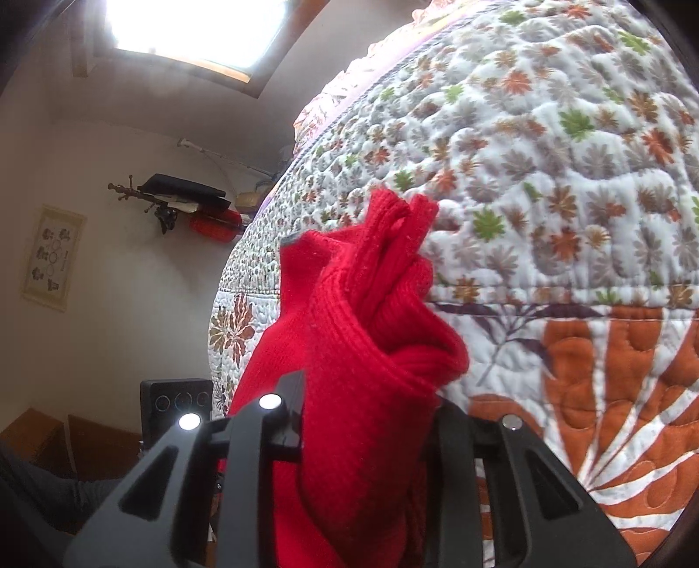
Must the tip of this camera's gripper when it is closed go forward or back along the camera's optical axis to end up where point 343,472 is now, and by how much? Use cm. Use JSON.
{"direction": "back", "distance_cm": 6.8}

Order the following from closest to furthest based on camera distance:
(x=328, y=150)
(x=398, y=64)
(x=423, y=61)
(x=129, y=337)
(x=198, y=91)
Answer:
(x=423, y=61)
(x=398, y=64)
(x=328, y=150)
(x=198, y=91)
(x=129, y=337)

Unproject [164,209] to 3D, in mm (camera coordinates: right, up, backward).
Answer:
(-1554, 636, -1754)

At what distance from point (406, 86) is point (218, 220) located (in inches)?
92.98

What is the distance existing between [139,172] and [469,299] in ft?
9.018

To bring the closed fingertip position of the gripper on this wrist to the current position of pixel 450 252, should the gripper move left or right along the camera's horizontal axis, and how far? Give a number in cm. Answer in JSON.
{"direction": "right", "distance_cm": 4.4}

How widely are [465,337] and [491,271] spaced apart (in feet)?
0.103

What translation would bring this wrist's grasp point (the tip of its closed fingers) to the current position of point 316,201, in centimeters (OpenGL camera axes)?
(-3.3, 11.5, -10.7)

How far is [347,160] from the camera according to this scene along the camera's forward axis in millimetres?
190

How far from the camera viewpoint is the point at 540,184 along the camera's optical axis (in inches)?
3.04

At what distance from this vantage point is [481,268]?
10.5 cm

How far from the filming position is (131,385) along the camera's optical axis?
167.8 centimetres

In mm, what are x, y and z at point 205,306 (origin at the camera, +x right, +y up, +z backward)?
(-1371, -190, -2254)

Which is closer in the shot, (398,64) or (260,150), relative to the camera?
(398,64)

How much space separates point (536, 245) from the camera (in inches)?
3.30

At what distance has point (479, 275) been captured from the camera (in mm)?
106

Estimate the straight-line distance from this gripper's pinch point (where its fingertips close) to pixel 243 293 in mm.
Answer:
483

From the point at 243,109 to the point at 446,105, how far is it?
240.6cm

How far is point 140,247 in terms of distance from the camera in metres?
1.801

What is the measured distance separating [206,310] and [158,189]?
3.924ft

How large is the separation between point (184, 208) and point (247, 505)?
2.288m

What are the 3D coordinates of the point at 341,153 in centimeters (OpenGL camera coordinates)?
(-0.8, 10.8, -19.9)

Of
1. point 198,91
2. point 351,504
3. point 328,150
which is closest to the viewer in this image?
point 351,504

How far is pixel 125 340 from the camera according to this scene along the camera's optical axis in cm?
168.3

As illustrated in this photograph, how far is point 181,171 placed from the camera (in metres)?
2.007

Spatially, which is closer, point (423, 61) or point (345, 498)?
point (345, 498)

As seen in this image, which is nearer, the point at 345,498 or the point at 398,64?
the point at 345,498
